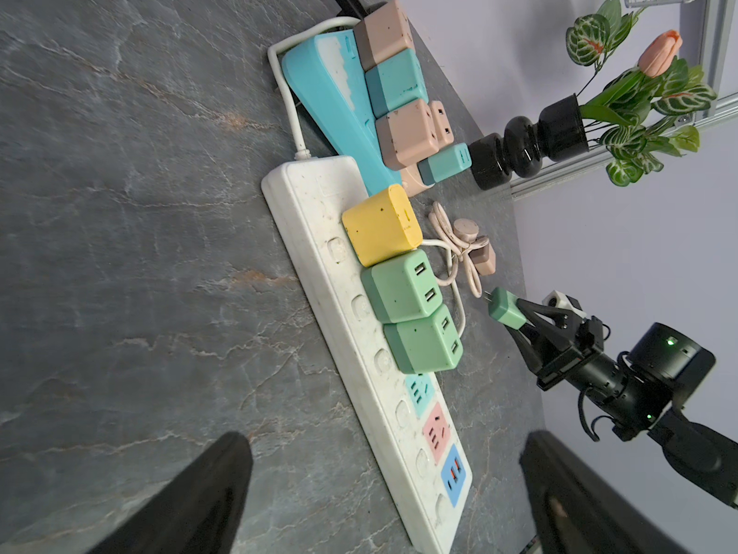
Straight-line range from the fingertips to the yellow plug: 13.7 centimetres.
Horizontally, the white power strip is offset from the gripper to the left.
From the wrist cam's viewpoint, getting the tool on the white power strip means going up.
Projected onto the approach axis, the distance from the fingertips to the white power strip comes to 14.8 centimetres.
